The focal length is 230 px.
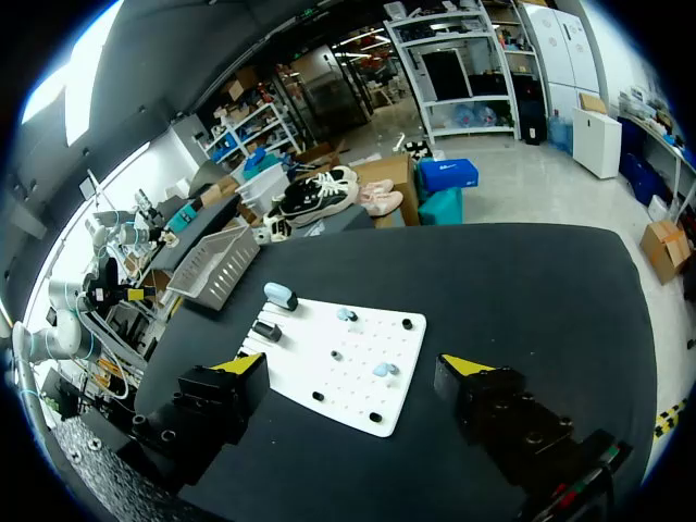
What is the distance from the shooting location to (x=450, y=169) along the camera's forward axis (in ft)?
3.74

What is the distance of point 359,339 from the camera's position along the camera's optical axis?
294mm

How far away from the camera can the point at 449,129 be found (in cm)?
233.0

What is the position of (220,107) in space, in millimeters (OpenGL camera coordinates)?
(-2453, 3076, -2882)

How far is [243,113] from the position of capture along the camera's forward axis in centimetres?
282.6

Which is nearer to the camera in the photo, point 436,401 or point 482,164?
point 436,401

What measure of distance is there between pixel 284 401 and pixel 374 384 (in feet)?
0.45

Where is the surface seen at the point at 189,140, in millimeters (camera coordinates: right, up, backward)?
(-3574, 2905, -3458)

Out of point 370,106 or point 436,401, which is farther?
point 370,106

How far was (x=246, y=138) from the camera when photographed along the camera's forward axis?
330.4cm

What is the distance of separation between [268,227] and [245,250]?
1.836 ft

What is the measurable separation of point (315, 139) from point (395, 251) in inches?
143.84

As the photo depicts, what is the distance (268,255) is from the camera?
1.877 ft

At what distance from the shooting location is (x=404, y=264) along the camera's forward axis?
14.21 inches

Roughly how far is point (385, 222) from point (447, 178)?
1.844ft

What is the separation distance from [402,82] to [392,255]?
215.42 inches

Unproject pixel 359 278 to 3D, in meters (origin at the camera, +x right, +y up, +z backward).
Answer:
(0.011, -0.010, -0.380)

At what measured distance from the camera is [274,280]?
0.48m

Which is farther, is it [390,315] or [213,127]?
[213,127]

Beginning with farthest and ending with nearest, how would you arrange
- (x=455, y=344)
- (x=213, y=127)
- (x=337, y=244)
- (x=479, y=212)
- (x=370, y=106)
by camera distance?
(x=370, y=106) → (x=213, y=127) → (x=479, y=212) → (x=337, y=244) → (x=455, y=344)

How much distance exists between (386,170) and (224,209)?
106.0 centimetres

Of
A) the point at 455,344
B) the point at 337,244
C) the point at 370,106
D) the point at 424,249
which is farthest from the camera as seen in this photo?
the point at 370,106

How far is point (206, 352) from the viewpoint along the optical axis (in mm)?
415
